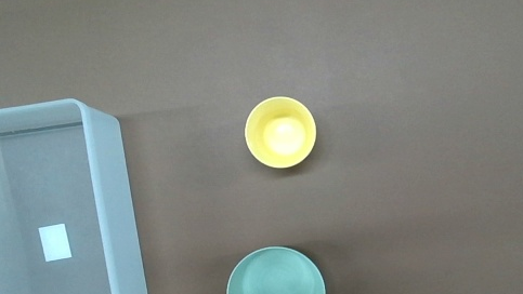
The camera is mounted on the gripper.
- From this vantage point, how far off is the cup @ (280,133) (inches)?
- 20.4 in
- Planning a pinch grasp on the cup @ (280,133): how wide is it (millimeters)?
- 81 mm
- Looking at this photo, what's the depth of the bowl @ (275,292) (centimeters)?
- 54.1 cm
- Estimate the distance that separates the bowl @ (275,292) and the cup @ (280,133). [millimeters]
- 203 mm
